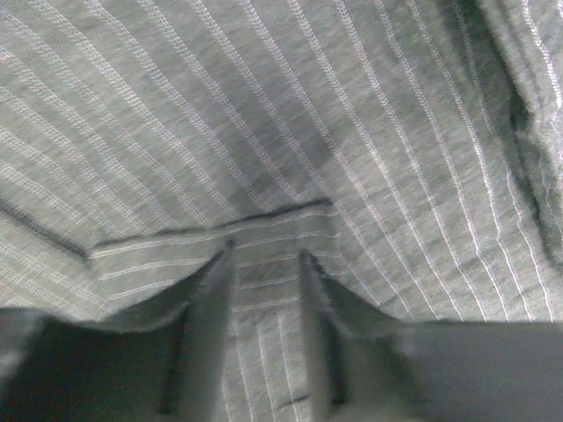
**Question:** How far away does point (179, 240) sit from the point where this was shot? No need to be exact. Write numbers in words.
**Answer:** Fifteen centimetres

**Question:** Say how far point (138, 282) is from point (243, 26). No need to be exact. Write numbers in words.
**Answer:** Twelve centimetres

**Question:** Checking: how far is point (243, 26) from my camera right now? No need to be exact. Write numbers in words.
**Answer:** Eleven centimetres

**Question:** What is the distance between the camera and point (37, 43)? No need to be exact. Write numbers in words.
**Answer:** Ten centimetres

